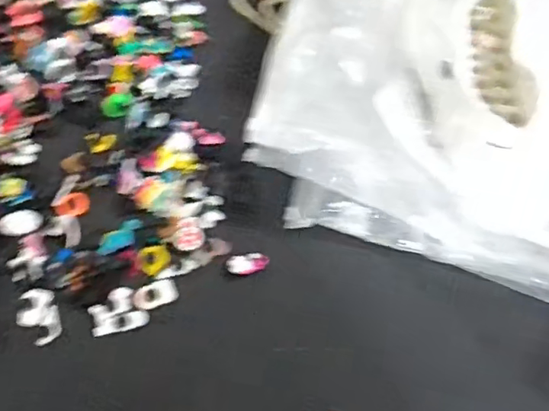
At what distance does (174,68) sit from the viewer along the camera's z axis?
581mm

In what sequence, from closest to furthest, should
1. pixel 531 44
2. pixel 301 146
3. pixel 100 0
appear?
pixel 301 146 → pixel 531 44 → pixel 100 0

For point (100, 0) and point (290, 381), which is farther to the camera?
point (100, 0)

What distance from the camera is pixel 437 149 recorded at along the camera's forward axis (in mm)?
489

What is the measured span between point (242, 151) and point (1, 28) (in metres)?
0.278

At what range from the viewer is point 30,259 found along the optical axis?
0.480 meters

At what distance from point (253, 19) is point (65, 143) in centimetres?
23.6

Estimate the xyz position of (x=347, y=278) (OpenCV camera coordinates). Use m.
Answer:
(0.068, 0.072, 0.515)

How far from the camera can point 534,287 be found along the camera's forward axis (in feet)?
1.518

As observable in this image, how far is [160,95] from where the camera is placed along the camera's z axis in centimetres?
56.5

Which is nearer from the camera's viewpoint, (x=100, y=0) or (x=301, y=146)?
(x=301, y=146)

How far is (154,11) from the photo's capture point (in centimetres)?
60.9

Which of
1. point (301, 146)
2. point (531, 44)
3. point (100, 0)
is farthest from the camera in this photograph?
point (100, 0)

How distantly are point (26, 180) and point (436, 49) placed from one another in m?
0.385

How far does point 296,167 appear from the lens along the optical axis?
1.709 feet

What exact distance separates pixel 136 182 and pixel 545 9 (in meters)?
0.419

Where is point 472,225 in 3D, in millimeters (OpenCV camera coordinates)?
(177, 21, 496)

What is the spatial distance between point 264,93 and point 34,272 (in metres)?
0.254

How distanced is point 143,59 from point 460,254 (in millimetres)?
366

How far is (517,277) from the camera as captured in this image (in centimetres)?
47.1

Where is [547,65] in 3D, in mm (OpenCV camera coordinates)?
(260, -129, 546)

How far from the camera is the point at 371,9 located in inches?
19.33
